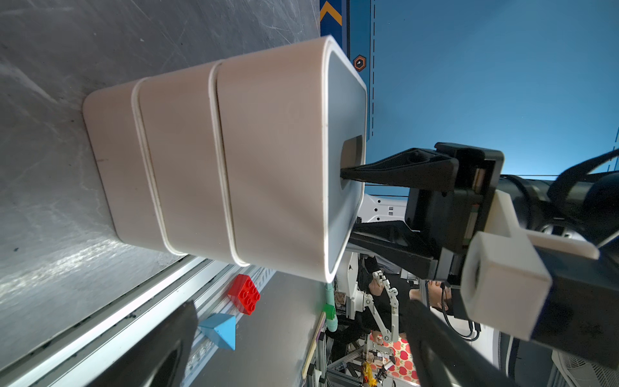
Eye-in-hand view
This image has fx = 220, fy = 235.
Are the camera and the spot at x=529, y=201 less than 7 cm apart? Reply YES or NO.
NO

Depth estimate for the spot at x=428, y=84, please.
~66.2 cm

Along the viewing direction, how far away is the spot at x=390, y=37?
~67.6 cm

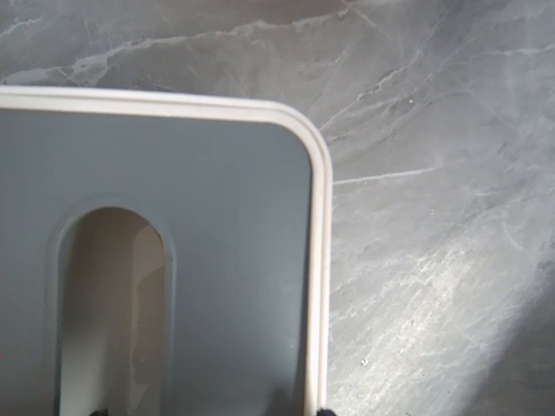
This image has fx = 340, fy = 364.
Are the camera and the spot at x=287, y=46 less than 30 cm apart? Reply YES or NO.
YES

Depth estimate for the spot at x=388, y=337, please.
~17.0 cm

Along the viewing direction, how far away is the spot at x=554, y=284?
~18.9 cm

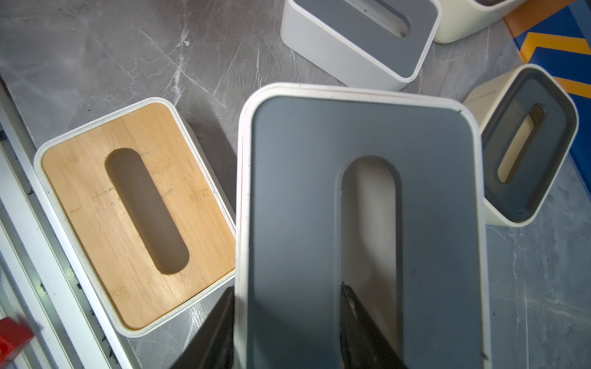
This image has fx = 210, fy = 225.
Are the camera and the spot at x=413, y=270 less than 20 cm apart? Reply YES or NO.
YES

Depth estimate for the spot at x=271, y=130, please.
~9.3 cm

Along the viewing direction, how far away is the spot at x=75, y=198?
~18.1 cm

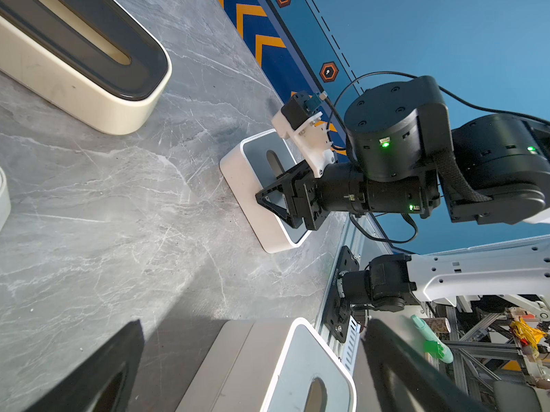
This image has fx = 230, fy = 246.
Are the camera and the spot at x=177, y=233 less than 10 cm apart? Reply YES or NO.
NO

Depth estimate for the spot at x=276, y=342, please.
~22.4 cm

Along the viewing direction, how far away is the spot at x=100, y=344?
~20.9 cm

